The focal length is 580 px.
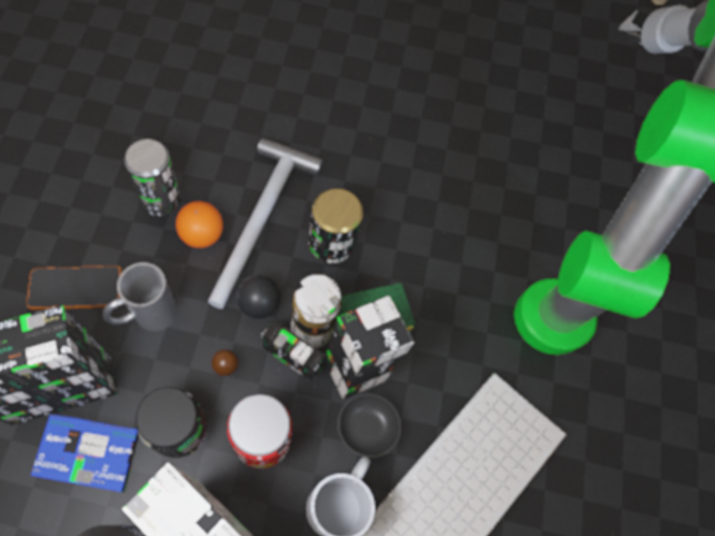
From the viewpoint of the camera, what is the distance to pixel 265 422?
0.686m

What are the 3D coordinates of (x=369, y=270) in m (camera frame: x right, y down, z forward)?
(0.016, 0.007, 0.946)

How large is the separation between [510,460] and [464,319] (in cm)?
22.2

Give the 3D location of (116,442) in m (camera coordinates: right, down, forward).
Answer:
(-0.336, 0.244, 0.758)

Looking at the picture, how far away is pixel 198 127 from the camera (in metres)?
1.021

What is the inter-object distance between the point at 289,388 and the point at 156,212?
36.1 centimetres

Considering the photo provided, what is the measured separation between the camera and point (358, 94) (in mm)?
1094

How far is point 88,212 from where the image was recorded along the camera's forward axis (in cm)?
92.3

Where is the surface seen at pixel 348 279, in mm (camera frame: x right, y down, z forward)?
(-16, 21, 934)

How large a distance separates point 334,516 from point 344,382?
185mm

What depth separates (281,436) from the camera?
0.682 m

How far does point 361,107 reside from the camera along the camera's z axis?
3.549 feet

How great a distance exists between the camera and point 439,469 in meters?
0.814

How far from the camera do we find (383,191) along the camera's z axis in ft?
3.323

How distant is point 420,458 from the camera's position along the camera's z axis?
0.822 meters
